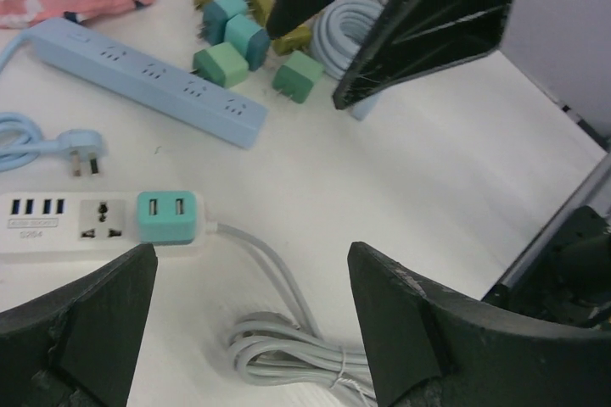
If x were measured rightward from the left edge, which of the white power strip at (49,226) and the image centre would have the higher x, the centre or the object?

The centre.

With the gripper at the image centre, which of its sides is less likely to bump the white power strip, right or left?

Right.

